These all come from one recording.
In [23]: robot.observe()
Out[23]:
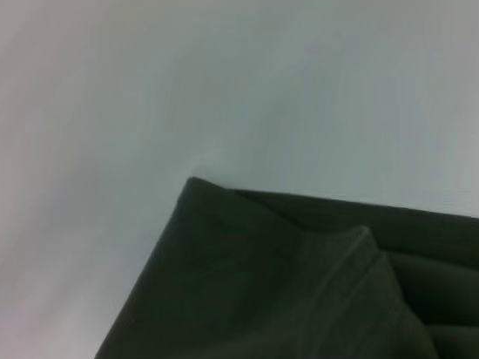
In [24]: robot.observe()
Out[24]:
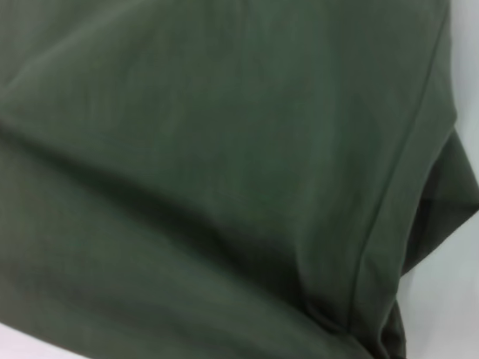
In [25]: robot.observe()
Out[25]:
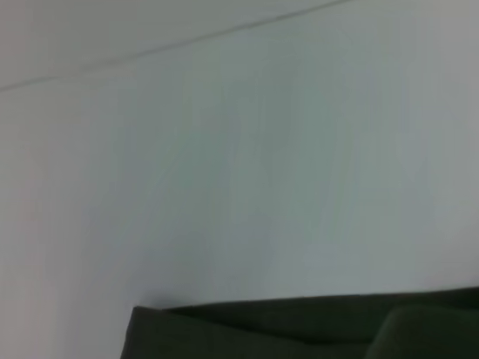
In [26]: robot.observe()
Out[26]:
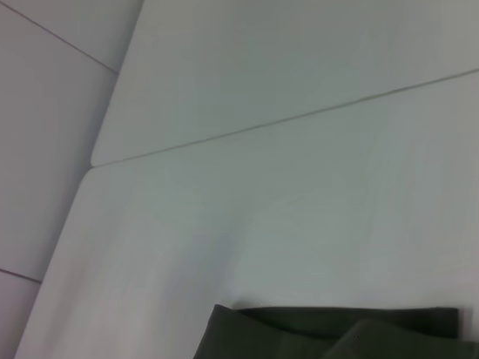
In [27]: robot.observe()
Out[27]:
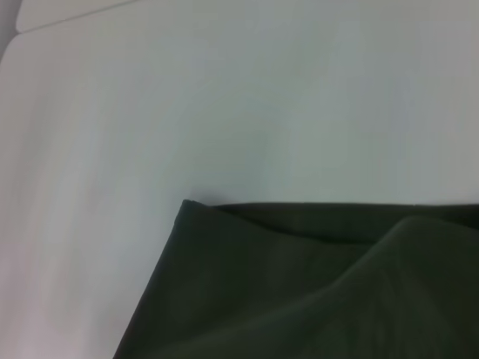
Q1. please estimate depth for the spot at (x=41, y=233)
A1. about 0.520 meters

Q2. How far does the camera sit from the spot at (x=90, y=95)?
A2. about 0.541 meters

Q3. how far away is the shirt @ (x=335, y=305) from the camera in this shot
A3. about 0.279 meters

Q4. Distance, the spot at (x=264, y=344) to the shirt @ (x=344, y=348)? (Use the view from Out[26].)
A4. about 0.087 meters

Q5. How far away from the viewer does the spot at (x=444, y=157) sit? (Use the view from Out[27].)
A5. about 0.277 meters

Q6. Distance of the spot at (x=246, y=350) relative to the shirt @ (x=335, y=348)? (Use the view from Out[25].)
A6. about 0.052 meters

